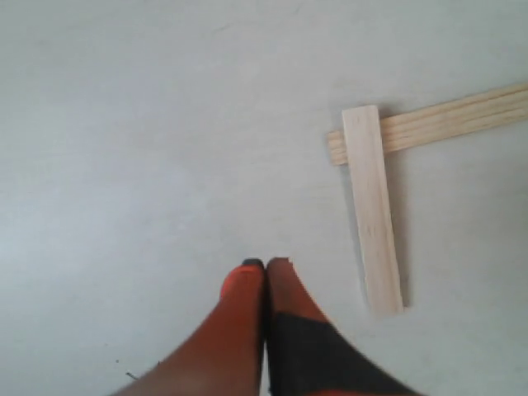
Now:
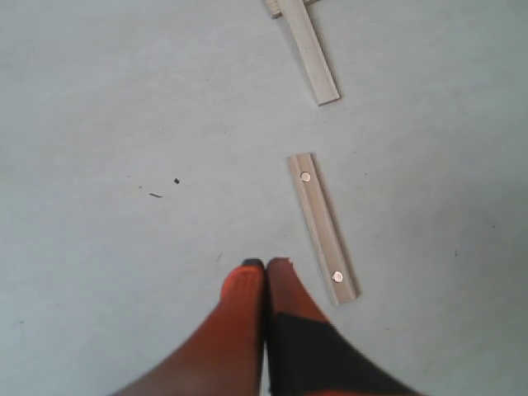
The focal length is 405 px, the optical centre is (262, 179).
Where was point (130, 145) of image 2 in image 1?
[112, 305]
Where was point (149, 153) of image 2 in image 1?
[133, 320]
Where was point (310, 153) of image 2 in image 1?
hidden
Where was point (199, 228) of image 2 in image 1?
out of view
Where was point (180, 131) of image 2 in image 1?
[174, 300]
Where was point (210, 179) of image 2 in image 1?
hidden
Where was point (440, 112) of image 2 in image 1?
out of view
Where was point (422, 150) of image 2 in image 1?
out of view
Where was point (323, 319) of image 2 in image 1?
on the gripper
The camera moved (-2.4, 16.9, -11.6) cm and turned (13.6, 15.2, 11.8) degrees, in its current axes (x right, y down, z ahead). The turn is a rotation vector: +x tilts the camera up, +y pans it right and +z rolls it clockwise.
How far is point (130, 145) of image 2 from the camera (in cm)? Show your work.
Match in image 1: (112, 305)
Lens distortion: small
With the camera's turn undone = (112, 305) rotated by (-13.6, -15.2, -11.8) degrees = (-7, 503)
Shift in y = 503 - 145 = 358 px
Pixels from centre = 503 - 179 = 324 px
Depth = (focal length · move down - pixels from centre · move ahead) / shift = (405 · 16.9 - 324 · (-11.6)) / 358 = (6844.5 - (-3758.4)) / 358 = 10602.9 / 358 = 29.6 cm
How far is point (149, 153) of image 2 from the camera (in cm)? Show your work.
Match in image 1: (133, 320)
Lens distortion: small
With the camera's turn undone = (133, 320) rotated by (-13.6, -15.2, -11.8) degrees = (25, 514)
Shift in y = 514 - 153 = 361 px
Pixels from centre = 514 - 179 = 335 px
Depth = (focal length · move down - pixels from centre · move ahead) / shift = (405 · 16.9 - 335 · (-11.6)) / 361 = (6844.5 - (-3886)) / 361 = 10730.5 / 361 = 29.7 cm
